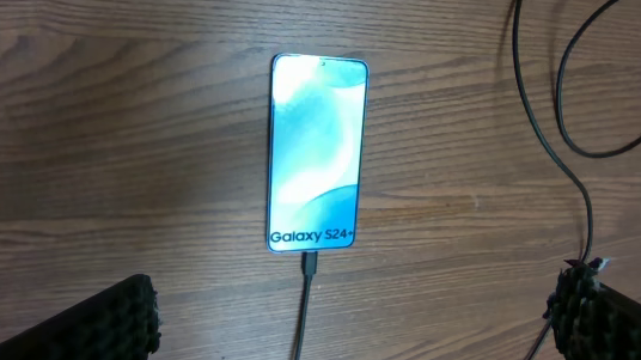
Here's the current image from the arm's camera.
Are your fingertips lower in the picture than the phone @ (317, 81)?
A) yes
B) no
A
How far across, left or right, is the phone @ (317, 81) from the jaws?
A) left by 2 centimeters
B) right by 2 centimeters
A
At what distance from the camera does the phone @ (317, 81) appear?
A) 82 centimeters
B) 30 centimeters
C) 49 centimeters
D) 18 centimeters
B
